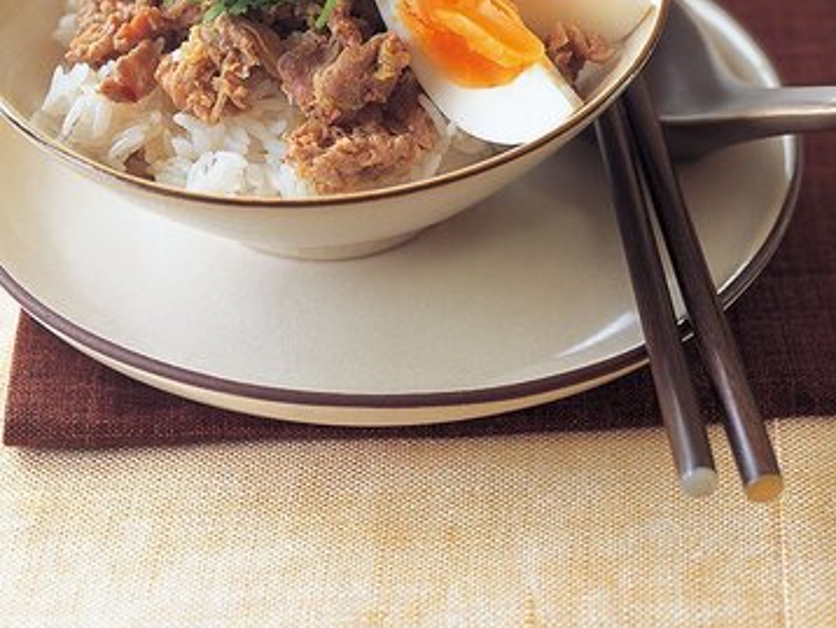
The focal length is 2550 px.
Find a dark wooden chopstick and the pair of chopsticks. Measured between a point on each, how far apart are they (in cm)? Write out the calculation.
Dark wooden chopstick: at (701, 302), depth ≈ 53.3 cm
Pair of chopsticks: at (694, 281), depth ≈ 53.7 cm
Difference in the image plane ≈ 0.4 cm
Depth difference = 53.7 − 53.3 = 0.4 cm
Total distance = √(difference in the image plane² + depth difference²) = √(0.4² + 0.4²) = 0.6 cm
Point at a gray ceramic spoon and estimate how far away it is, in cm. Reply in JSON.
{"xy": [734, 101], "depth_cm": 59.2}
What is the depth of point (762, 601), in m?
0.52
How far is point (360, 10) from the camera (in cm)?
55.7
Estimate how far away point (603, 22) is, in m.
0.57
